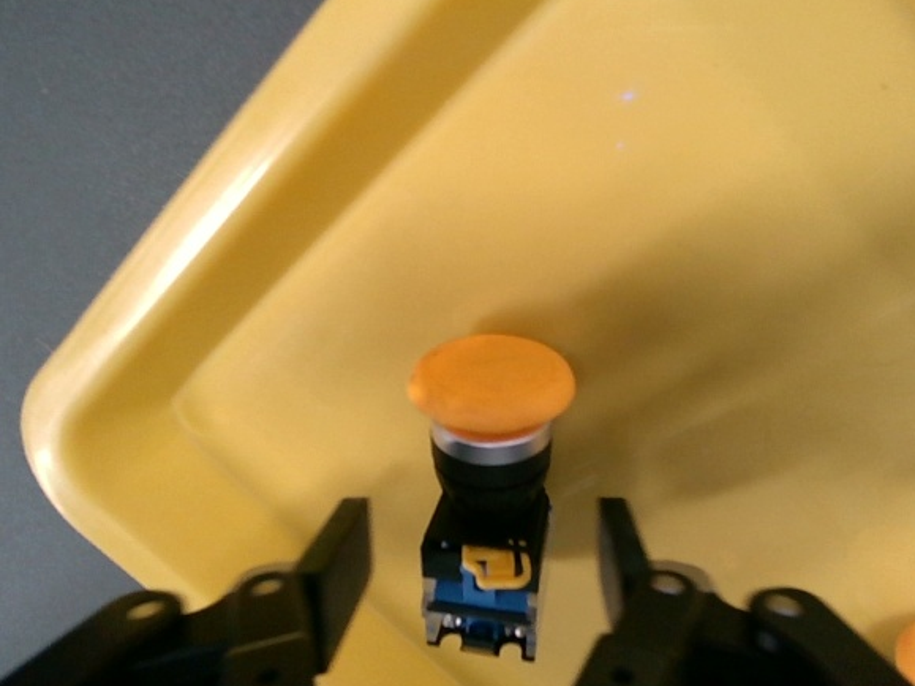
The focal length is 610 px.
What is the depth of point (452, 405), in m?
0.128
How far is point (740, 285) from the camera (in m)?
0.143
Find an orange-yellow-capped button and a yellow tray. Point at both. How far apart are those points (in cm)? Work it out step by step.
Orange-yellow-capped button: at (490, 388), depth ~ 13.1 cm
Yellow tray: at (704, 166), depth ~ 13.4 cm
Gap in the image plane ~ 6.7 cm
Depth gap = 13.4 - 13.1 = 0.3 cm
Total distance = sqrt(gap in the image plane**2 + depth gap**2) = sqrt(6.7**2 + 0.3**2) = 6.7 cm
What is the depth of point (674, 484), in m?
0.167
